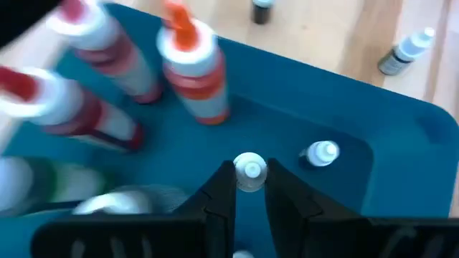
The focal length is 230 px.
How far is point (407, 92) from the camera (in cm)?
21.6
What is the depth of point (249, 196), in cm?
19.9
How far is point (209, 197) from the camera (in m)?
0.069
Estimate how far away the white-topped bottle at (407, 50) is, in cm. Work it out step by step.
Real span ≈ 1.8 cm
Opposite edges: (400, 42), (414, 59)
Span in pixels = √((414 - 400)² + (59 - 42)²) = 22 px
Depth = focal length × real span / span in pixels = 230 × 1.8 / 22 = 18.8 cm
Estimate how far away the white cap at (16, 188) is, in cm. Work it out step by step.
Real span ≈ 2.4 cm
Opposite edges: (16, 158), (16, 206)
Span in pixels = 206 - 158 = 48 px
Depth = focal length × real span / span in pixels = 230 × 2.4 / 48 = 11.5 cm
